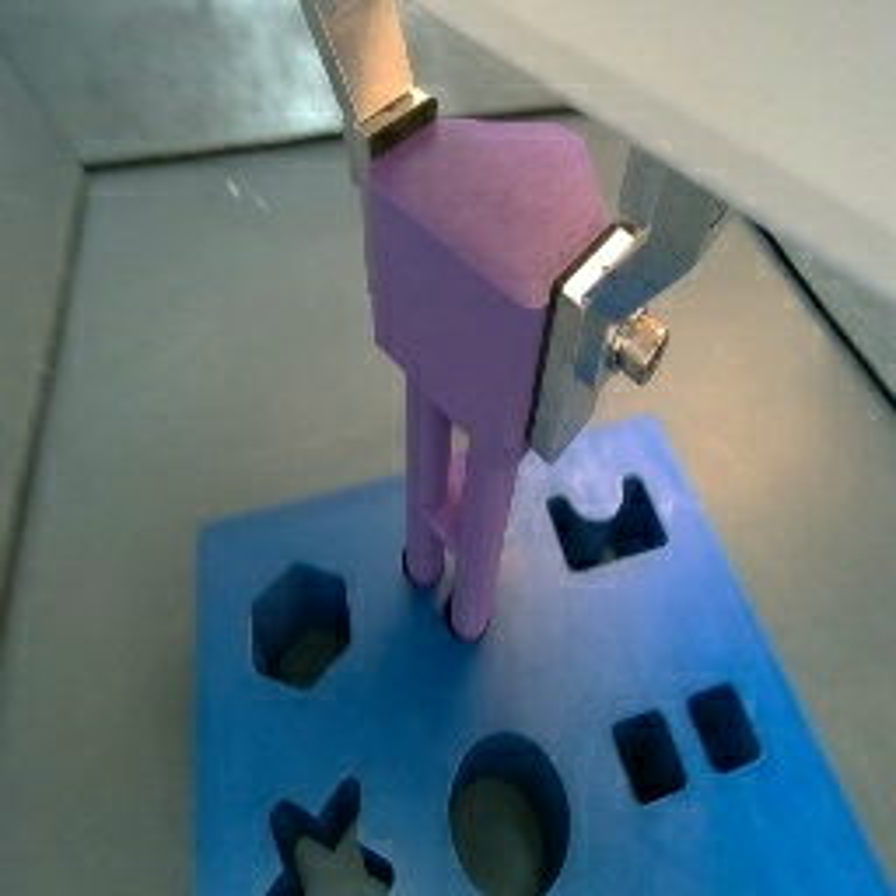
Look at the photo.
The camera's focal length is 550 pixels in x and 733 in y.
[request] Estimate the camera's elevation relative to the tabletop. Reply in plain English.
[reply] It's 25.5 centimetres up.
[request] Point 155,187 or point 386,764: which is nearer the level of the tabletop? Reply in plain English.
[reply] It's point 155,187.
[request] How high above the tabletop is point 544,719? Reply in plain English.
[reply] It's 4.8 centimetres up.
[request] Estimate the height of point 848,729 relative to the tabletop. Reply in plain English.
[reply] Its height is 0.0 centimetres.
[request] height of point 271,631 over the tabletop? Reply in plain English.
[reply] Its height is 2.7 centimetres.
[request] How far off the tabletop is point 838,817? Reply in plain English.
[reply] Its height is 4.9 centimetres.
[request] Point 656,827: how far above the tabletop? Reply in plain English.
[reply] Its height is 4.8 centimetres.
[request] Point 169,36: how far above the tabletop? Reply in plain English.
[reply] It's 6.3 centimetres up.
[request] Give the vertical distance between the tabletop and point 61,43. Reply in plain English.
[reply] Its height is 6.0 centimetres.
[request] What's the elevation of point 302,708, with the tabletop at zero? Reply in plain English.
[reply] Its height is 4.8 centimetres.
